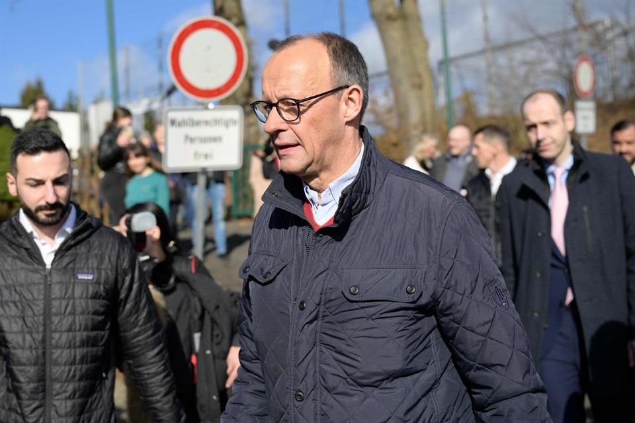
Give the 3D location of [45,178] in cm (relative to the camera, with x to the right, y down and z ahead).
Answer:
(-124, -15, 378)

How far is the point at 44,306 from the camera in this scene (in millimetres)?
3627

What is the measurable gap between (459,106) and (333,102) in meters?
24.2

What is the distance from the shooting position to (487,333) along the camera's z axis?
2.34 metres

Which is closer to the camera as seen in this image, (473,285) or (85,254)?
(473,285)

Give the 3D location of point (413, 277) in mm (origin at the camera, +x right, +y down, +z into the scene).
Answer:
(269, 185, 2318)

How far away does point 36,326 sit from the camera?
361cm

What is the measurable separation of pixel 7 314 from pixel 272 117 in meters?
1.84

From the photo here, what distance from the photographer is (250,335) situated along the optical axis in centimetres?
276

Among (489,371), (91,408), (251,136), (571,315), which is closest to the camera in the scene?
(489,371)

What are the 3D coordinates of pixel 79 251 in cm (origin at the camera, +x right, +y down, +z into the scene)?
(-109, 18, 375)

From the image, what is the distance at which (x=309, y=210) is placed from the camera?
262 cm

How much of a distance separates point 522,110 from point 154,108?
97.8 feet

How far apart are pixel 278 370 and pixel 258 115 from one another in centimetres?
83

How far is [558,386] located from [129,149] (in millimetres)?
5766

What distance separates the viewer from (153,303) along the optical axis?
159 inches

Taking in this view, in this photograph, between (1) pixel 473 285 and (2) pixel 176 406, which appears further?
(2) pixel 176 406

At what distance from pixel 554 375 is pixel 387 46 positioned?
516 inches

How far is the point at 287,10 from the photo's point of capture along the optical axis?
3073 cm

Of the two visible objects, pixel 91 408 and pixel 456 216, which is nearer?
pixel 456 216

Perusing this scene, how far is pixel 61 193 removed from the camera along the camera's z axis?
3.83m

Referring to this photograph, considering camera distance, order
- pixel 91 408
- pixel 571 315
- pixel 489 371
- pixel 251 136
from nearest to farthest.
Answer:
pixel 489 371 → pixel 91 408 → pixel 571 315 → pixel 251 136

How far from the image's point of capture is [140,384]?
3.97 meters
